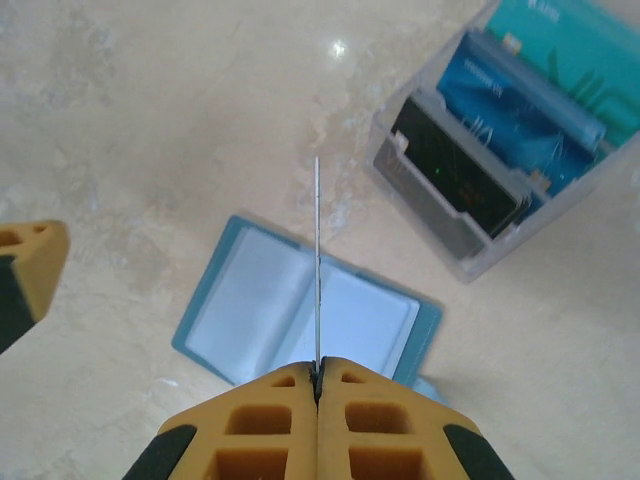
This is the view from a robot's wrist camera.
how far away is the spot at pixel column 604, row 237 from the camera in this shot around 22.0 centimetres
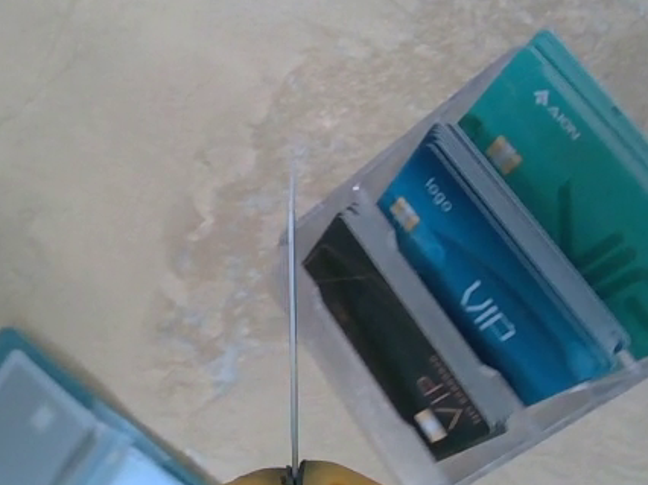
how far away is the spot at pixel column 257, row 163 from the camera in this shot around 26.9 centimetres
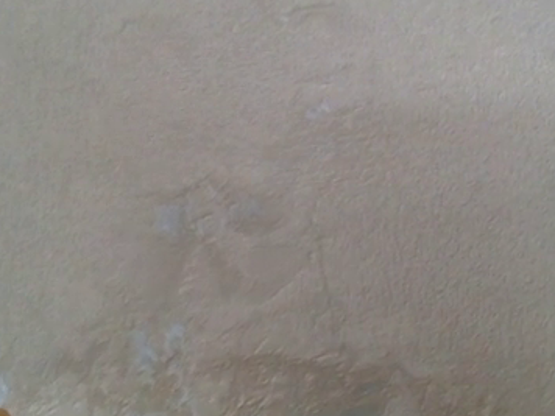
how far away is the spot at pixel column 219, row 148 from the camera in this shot around 14.7 centimetres
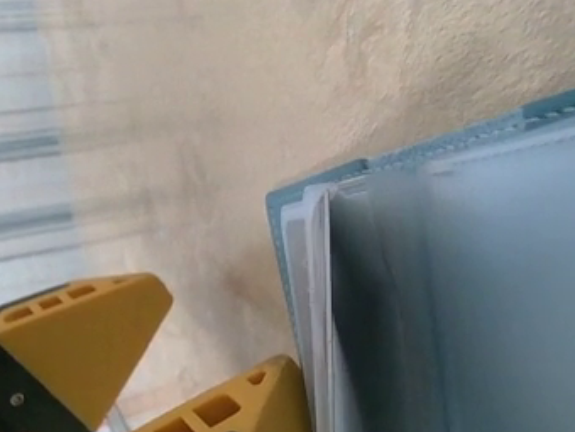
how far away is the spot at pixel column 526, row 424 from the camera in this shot around 9.9 centimetres
